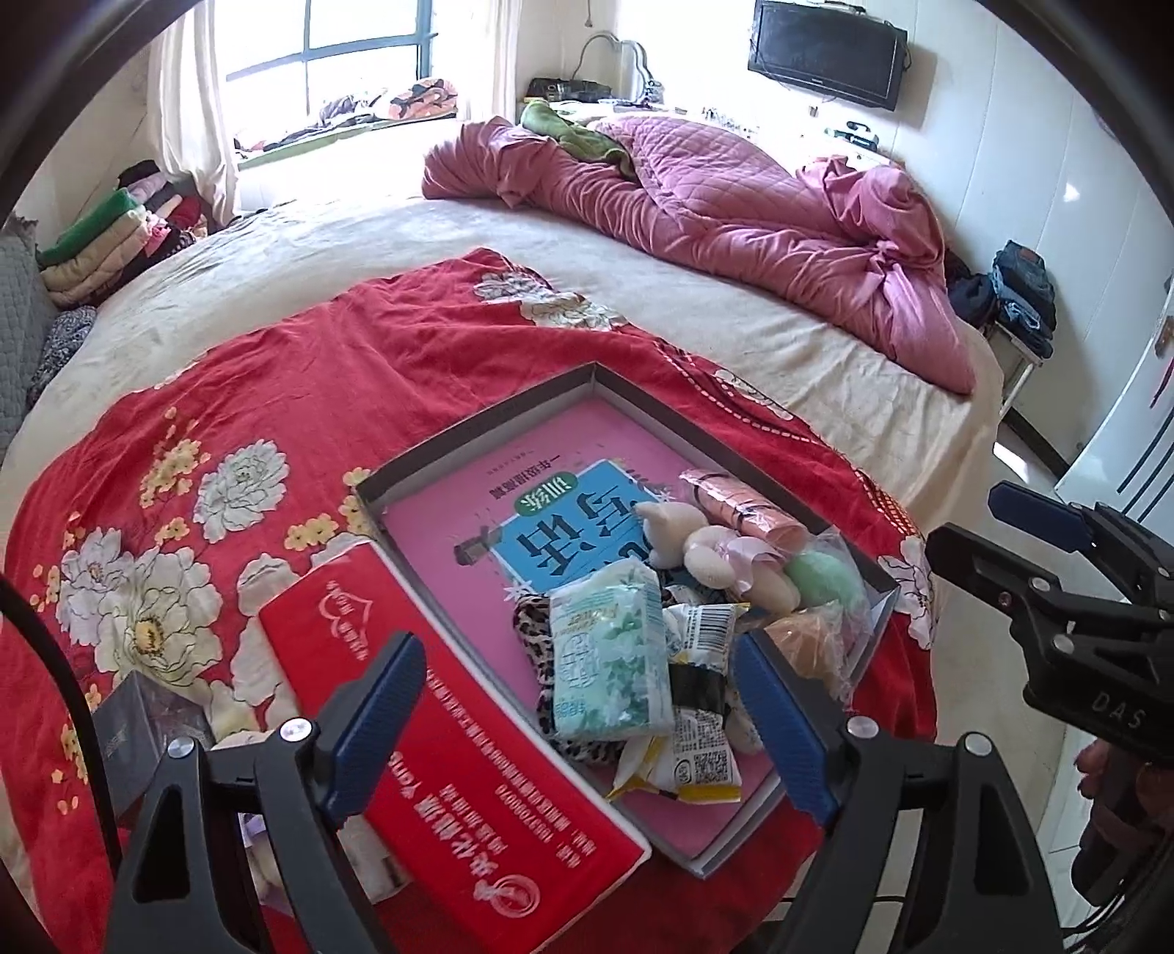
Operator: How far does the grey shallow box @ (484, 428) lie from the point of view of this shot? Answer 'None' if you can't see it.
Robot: About 32.9 centimeters
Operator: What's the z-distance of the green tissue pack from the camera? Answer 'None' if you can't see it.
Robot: About 18.1 centimeters
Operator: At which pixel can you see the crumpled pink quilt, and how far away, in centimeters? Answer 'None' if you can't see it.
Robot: (732, 214), 60.1 centimeters
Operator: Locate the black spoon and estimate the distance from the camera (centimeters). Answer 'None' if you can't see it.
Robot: None
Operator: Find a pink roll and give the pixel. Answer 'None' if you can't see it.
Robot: (742, 503)
